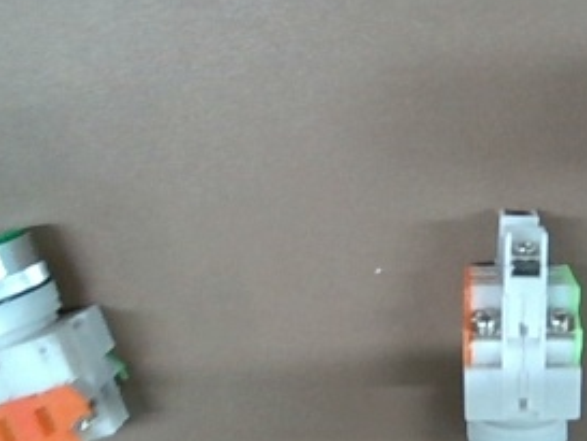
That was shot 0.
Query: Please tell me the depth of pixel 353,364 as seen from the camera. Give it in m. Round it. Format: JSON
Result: {"value_m": 0.25}
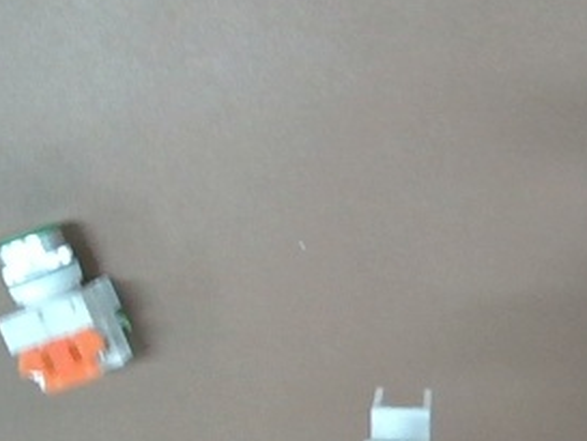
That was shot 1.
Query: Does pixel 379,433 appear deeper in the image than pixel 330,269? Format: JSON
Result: {"value": false}
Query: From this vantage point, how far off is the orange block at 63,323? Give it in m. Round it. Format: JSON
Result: {"value_m": 0.35}
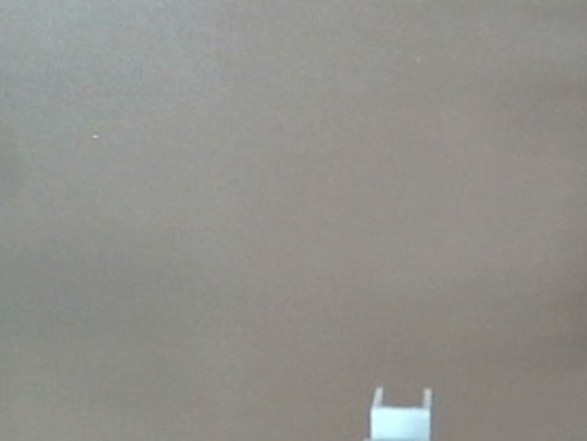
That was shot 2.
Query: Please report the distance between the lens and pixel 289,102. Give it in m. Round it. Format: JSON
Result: {"value_m": 0.39}
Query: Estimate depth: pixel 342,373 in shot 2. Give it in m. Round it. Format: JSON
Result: {"value_m": 0.42}
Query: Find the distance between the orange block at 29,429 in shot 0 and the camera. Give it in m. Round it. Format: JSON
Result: {"value_m": 0.24}
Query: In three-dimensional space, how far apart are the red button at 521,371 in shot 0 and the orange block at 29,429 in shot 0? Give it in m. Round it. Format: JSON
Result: {"value_m": 0.13}
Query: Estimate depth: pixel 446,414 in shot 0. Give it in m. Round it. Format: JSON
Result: {"value_m": 0.25}
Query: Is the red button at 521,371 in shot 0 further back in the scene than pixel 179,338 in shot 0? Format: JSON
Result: {"value": false}
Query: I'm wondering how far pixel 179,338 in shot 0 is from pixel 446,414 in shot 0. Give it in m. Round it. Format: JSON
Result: {"value_m": 0.08}
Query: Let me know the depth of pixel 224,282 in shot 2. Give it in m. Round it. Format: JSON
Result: {"value_m": 0.42}
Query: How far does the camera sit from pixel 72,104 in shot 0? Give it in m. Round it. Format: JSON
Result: {"value_m": 0.25}
